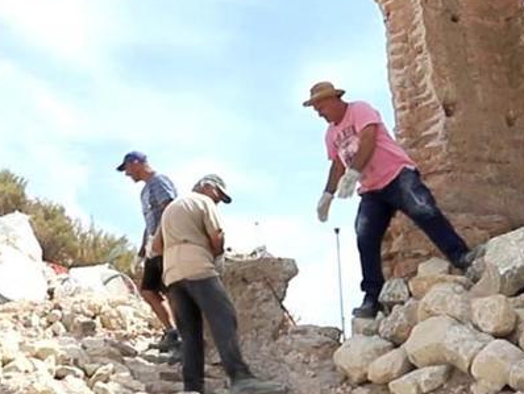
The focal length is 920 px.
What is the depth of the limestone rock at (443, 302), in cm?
536.7
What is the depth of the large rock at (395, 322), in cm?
557.4
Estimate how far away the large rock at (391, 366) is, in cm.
522.3
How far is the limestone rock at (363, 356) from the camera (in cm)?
550.8
